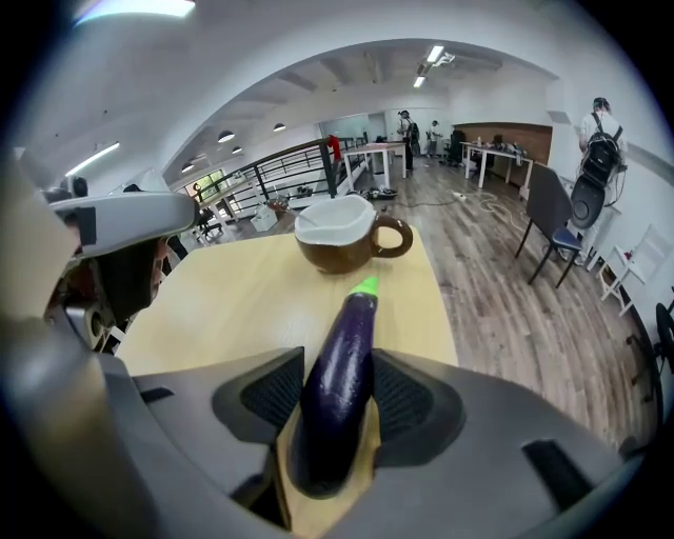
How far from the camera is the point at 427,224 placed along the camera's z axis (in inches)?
63.18

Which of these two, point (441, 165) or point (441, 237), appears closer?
point (441, 237)

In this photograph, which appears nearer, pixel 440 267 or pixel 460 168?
pixel 440 267

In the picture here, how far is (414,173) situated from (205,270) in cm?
457.8

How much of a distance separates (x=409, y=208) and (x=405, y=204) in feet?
0.511

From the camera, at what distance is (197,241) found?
2.878 meters

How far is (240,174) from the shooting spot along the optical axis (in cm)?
217.7

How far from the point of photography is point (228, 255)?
11.49 inches

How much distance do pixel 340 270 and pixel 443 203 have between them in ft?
8.187

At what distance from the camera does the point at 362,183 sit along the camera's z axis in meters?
3.243

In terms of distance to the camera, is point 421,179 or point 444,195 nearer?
point 444,195

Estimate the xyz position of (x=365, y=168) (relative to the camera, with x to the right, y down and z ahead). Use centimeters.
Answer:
(82.3, -327.4, 456.0)

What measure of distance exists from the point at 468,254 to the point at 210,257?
1.677 metres

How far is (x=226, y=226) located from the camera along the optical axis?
2.099m

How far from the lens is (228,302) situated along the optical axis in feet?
0.652

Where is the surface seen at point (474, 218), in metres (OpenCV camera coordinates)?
(1.658, -0.648, 1.568)

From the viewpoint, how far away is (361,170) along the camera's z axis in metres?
4.259

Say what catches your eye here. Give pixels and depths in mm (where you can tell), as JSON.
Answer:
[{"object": "yellow table", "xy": [233, 295], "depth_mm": 207}, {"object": "dark chair", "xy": [553, 217]}, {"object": "eggplant", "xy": [354, 327]}]
